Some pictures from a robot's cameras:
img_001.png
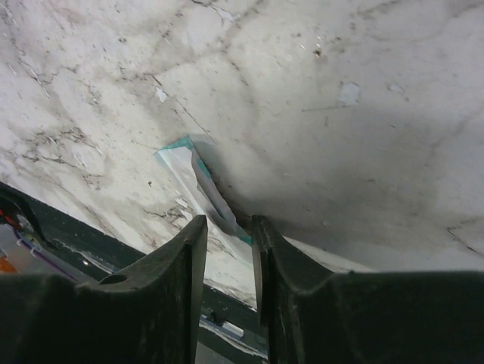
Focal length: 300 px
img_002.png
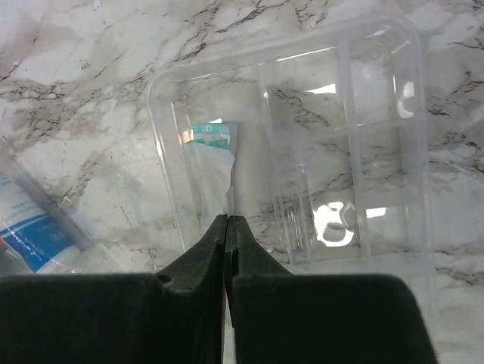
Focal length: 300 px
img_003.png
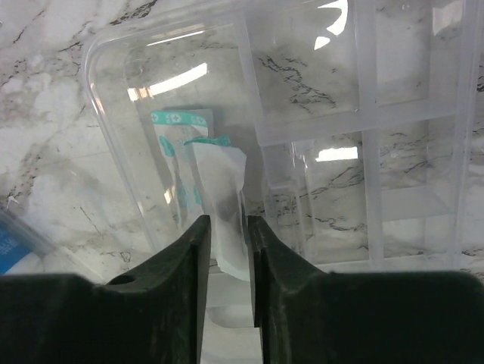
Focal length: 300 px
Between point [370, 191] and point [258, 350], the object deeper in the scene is point [258, 350].
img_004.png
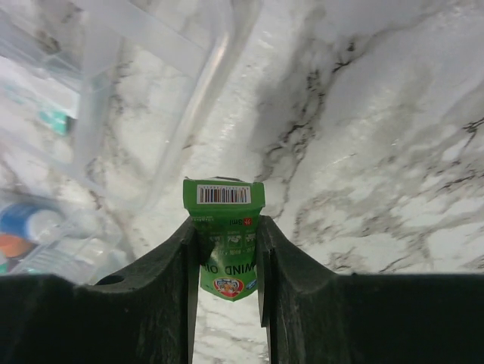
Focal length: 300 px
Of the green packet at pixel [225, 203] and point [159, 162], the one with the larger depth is point [159, 162].
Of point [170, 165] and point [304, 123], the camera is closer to point [304, 123].
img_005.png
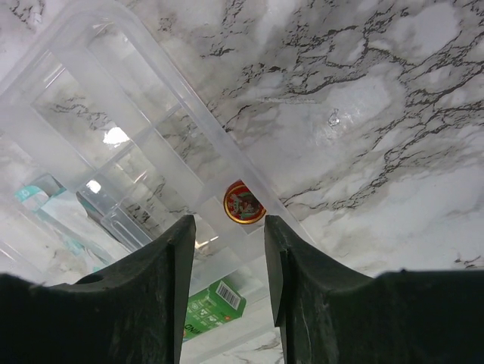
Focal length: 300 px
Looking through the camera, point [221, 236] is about 19.6 cm away.
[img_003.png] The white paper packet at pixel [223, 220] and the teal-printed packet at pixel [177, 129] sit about 5.1 cm from each other.
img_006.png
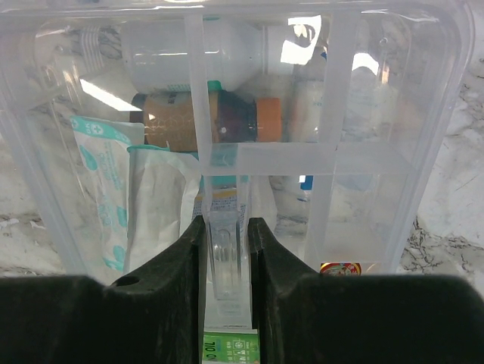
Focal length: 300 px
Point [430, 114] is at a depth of 23.7 cm.
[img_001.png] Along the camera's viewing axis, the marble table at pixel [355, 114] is 9.6 cm out.
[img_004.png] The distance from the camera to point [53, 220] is 27.5 cm.
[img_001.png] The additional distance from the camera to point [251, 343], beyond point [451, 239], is 14.5 cm.
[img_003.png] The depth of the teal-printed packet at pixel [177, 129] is 14.4 cm.
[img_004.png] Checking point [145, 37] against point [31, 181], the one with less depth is point [145, 37].
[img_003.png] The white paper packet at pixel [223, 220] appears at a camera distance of 15.3 cm.
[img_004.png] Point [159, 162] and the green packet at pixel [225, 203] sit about 10.2 cm from each other.
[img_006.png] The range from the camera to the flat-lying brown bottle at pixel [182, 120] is 20.3 cm.
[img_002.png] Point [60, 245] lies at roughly 22.1 cm from the camera.
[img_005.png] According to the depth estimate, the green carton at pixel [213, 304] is 18.9 cm from the camera.
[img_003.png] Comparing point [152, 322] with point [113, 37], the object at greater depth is point [113, 37].
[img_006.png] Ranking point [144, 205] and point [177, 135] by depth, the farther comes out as point [144, 205].
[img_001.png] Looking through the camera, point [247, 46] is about 10.1 cm away.
